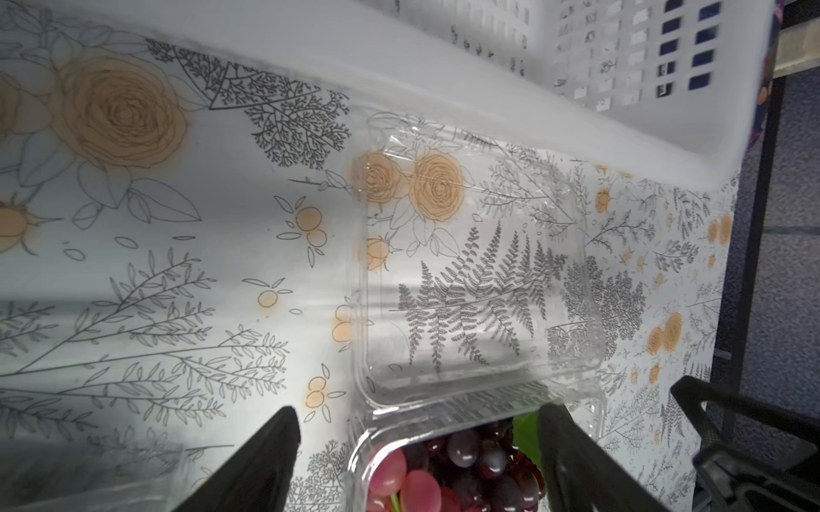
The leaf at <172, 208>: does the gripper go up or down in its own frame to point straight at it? up
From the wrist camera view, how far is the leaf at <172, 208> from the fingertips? 12.8 centimeters
